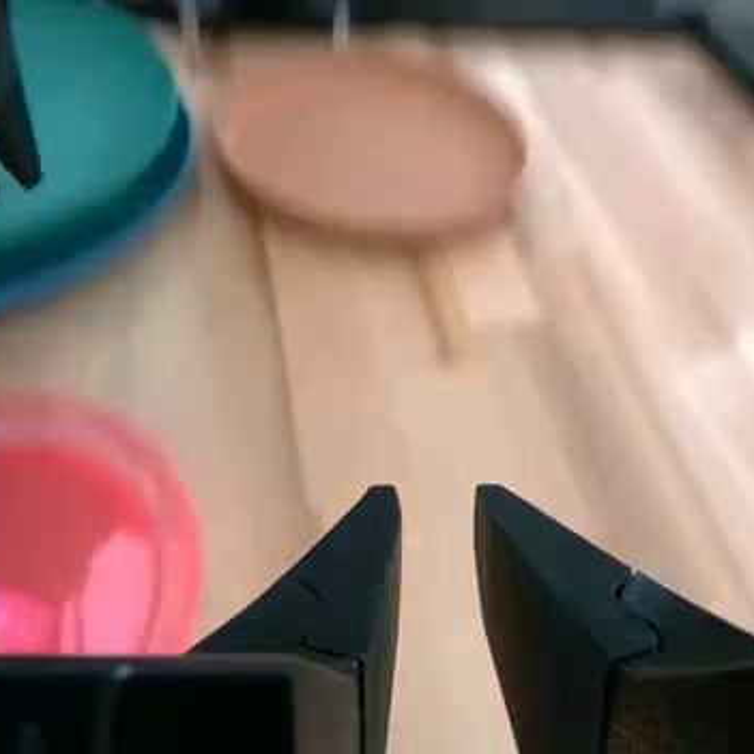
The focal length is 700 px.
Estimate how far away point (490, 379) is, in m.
0.322
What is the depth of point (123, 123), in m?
0.383
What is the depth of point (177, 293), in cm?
33.2
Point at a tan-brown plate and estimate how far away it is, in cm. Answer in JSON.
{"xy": [368, 147], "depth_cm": 42.8}
